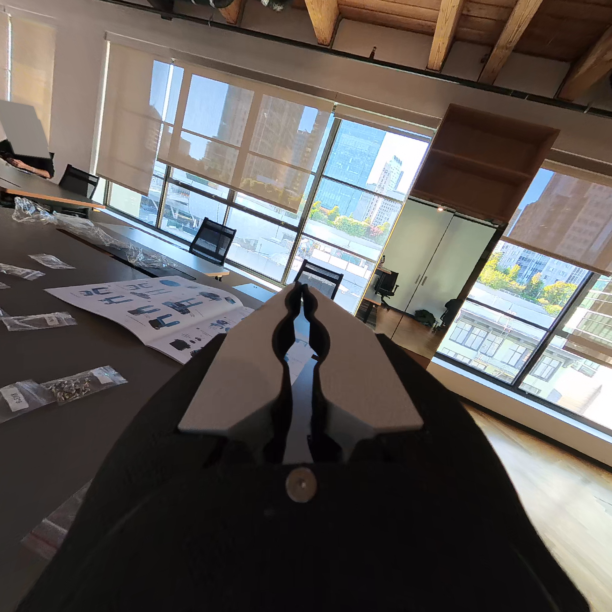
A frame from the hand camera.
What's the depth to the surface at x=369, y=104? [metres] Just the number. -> 2.90
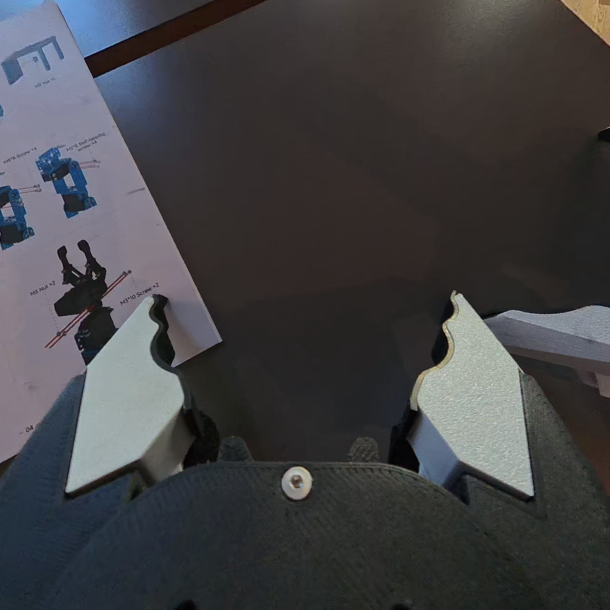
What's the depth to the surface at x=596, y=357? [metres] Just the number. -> 0.09
